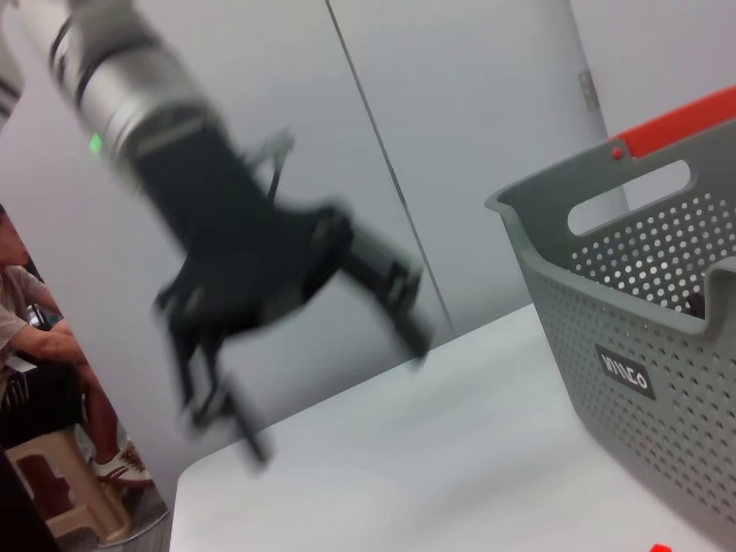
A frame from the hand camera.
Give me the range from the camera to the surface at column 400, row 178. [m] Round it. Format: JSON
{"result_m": 0.80}
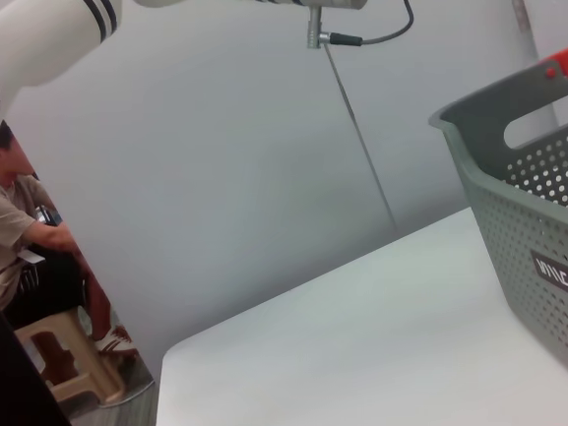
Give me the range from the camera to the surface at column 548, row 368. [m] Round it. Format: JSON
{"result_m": 0.46}
